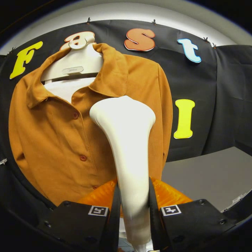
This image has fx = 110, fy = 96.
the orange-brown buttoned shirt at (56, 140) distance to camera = 20.8 centimetres.
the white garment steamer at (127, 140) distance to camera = 11.9 centimetres.
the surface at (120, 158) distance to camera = 11.5 centimetres.
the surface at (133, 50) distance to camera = 56.5 centimetres.
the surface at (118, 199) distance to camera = 8.4 centimetres.
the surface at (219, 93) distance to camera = 70.1 centimetres.
